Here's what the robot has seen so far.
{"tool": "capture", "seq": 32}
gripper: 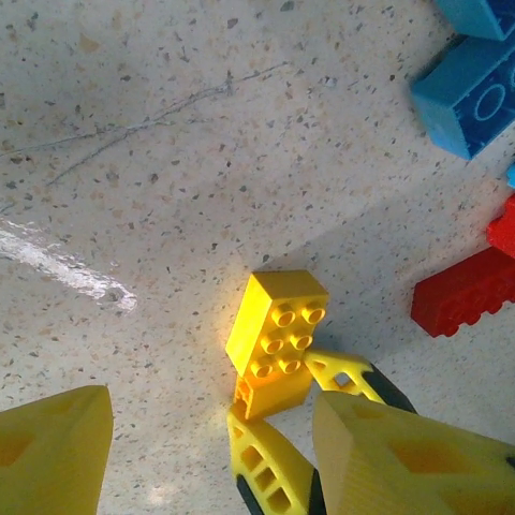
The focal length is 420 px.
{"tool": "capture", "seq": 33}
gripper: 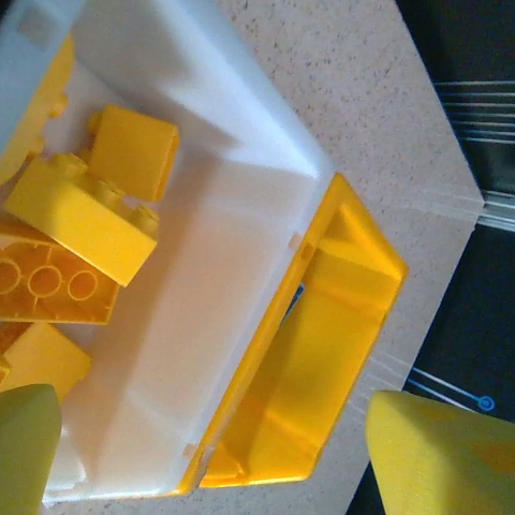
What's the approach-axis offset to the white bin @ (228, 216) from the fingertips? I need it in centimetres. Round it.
10
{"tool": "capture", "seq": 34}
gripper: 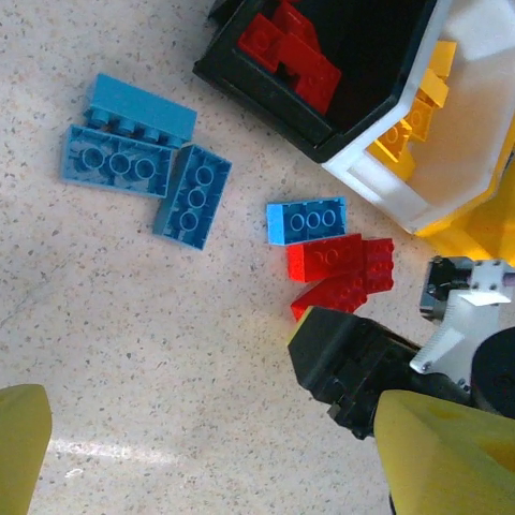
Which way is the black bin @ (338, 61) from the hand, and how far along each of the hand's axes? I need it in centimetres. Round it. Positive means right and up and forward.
[10, 6, 30]
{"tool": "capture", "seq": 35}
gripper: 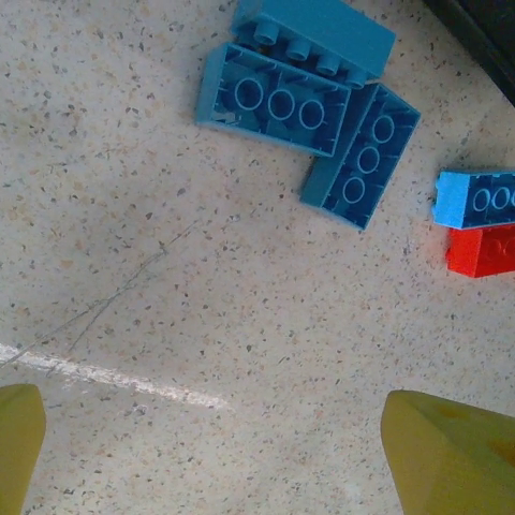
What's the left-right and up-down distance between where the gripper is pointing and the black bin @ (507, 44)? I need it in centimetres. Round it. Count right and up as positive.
[14, 7]
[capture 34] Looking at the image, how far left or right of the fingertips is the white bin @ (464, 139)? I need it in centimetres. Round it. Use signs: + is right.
22
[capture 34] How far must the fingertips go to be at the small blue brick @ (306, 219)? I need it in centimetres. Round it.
25
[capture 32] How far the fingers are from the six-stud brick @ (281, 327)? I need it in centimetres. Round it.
10
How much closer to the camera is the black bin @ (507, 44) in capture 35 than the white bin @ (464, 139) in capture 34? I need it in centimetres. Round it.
16
